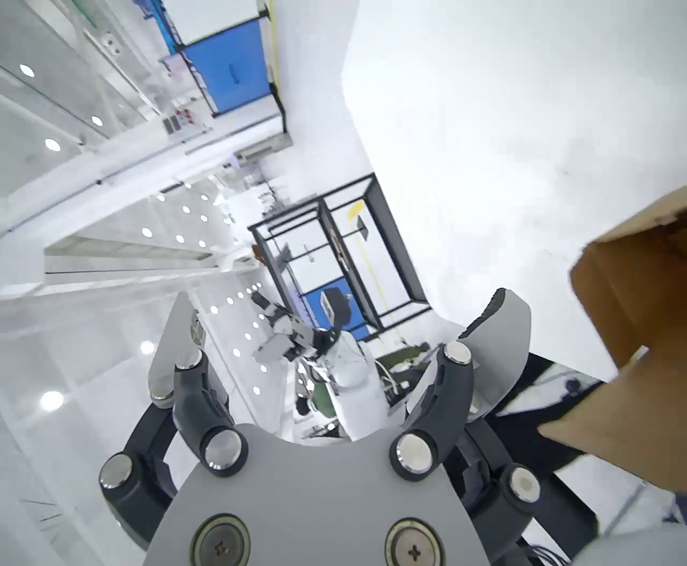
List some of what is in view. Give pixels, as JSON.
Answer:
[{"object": "black-framed enclosure", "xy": [344, 252]}, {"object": "white desk", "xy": [484, 133]}, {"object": "brown carton", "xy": [628, 299]}]

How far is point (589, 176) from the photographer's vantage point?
19.4cm

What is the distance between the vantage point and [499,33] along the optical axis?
0.689 ft

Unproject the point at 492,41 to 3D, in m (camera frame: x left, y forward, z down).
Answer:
(-0.161, 0.220, -0.227)

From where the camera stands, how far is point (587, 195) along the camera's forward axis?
0.201 m

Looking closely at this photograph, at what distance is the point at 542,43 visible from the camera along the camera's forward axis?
0.181 metres

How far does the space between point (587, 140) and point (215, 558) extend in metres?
0.318

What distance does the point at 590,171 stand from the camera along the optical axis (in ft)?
0.631

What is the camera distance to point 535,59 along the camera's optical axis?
0.633 feet

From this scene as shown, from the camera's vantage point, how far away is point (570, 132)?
19.3 cm

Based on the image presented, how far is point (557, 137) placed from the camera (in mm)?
204

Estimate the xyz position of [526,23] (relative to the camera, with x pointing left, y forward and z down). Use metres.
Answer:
(-0.171, 0.186, -0.215)
